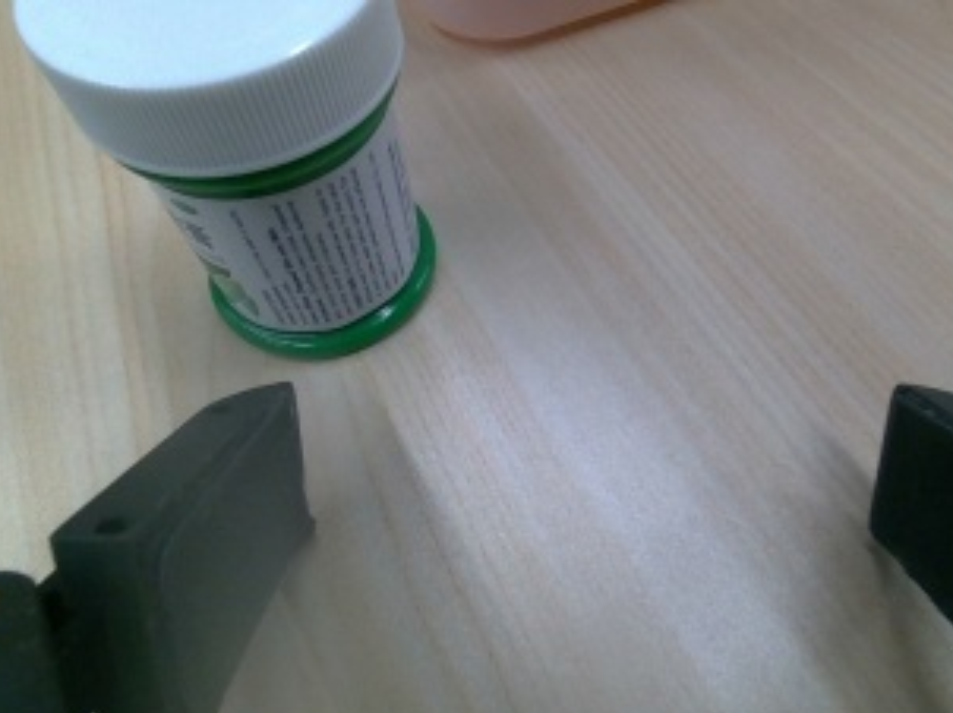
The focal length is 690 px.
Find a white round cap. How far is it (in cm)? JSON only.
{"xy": [209, 86], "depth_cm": 6.7}
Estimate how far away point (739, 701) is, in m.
0.091
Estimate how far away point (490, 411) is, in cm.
11.1
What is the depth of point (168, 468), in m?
0.067
